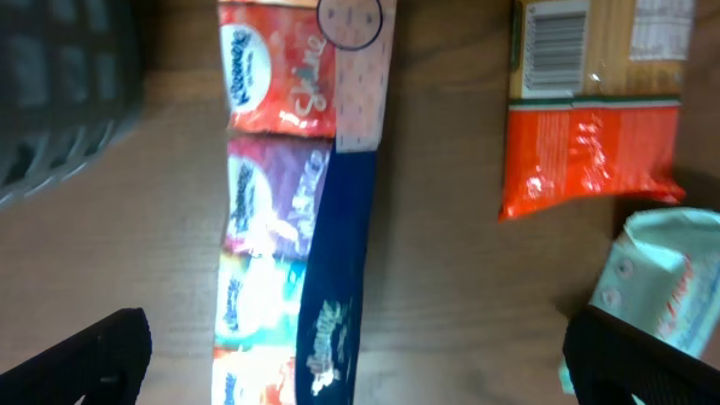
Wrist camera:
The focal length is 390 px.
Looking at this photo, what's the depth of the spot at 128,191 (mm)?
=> 237 mm
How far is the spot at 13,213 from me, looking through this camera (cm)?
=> 24.2 cm
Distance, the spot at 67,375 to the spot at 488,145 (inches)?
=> 8.3 in
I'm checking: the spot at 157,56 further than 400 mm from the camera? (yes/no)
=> no
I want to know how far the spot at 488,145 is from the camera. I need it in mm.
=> 225 mm
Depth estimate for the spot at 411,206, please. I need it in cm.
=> 23.5 cm
